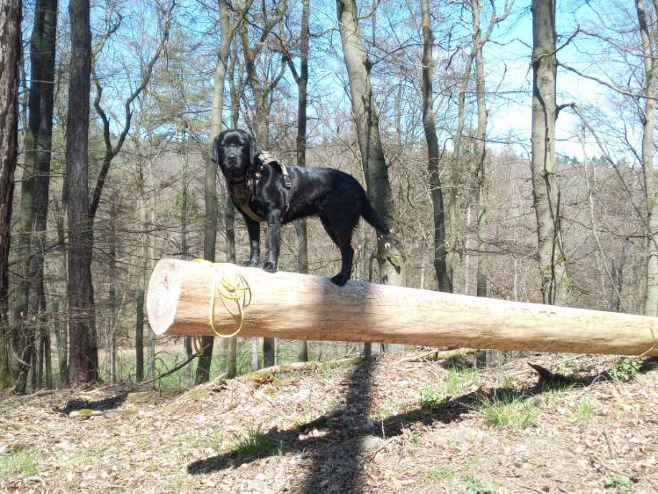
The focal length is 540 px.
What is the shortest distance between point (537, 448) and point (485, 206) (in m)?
12.2

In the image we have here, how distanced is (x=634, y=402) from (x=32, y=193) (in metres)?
11.1

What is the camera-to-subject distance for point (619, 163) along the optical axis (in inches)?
750

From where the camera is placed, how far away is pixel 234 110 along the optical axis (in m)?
15.1

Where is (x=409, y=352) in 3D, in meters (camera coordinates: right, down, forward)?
(1.25, 1.63, 8.25)

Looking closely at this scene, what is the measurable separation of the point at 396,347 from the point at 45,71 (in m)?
9.68

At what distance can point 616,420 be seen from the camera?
4742 mm

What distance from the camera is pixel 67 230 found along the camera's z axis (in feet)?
27.8

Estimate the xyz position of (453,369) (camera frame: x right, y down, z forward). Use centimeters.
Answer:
(159, 156, 678)

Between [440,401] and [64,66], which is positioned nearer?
[440,401]

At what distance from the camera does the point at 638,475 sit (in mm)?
3850

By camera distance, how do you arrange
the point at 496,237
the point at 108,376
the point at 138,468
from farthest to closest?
1. the point at 108,376
2. the point at 496,237
3. the point at 138,468

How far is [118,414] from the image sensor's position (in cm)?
651

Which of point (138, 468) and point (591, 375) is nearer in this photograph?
point (138, 468)

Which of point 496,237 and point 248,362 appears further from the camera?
point 248,362

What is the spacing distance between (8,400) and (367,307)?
5.19 meters

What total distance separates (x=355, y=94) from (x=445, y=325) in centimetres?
544

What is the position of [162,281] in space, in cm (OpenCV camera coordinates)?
(-110, 23, 358)

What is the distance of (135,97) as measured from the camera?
16.4 m

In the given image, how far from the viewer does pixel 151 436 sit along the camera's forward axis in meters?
5.54

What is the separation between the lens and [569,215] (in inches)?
427

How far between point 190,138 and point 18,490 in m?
16.0

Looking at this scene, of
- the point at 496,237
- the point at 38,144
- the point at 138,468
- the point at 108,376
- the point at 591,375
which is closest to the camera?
the point at 138,468
